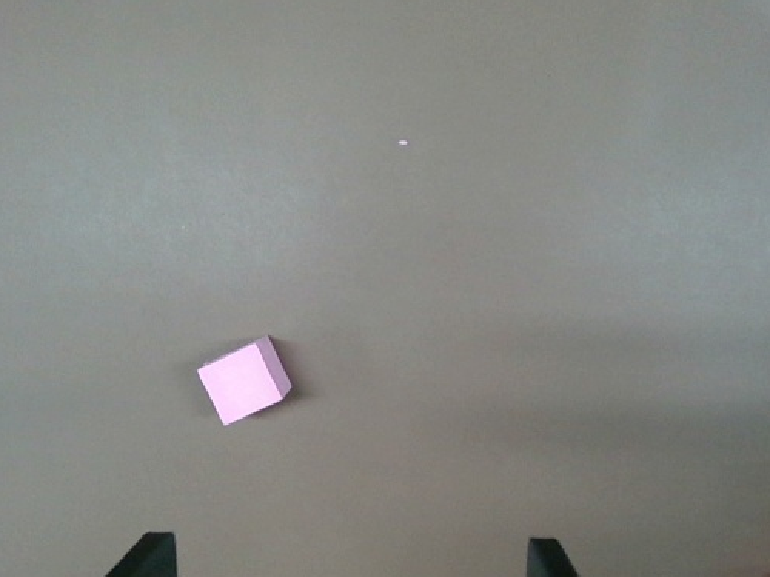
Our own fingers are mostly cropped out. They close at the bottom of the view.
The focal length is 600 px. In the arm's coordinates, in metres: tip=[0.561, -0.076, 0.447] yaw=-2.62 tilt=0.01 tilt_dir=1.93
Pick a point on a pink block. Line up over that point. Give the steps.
Pink block: pixel (247, 382)
Where the gripper would land: (381, 360)
Offset right in the picture ~ -0.124 m
Offset up in the picture ~ -0.012 m
Picture right, in the arm's axes = (cos(yaw), sin(yaw)) = (cos(-2.62), sin(-2.62)) = (-0.867, -0.498)
Picture up, in the arm's axes = (-sin(yaw), cos(yaw)) = (0.498, -0.867)
Move = offset right * picture right + offset up * picture up = -0.124 * (-0.867, -0.498) + (-0.012) * (0.498, -0.867) = (0.102, 0.072) m
Goal = tip + move = (0.561, -0.076) + (0.102, 0.072) = (0.663, -0.004) m
Distance to move = sqrt(0.102**2 + 0.072**2) = 0.125 m
Lined up to begin with (within 0.02 m)? 0.125 >= 0.02, so no
